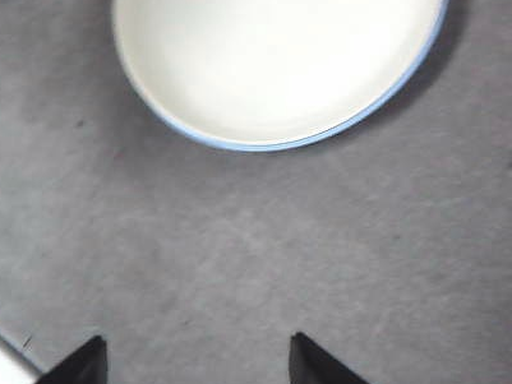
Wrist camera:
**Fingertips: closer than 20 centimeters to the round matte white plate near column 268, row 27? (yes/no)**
no

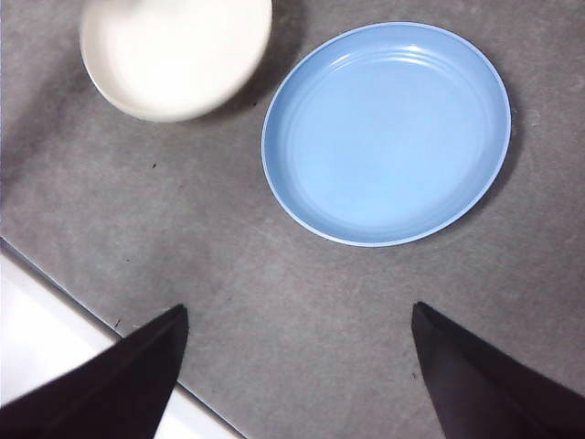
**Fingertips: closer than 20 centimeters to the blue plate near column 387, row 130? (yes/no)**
no

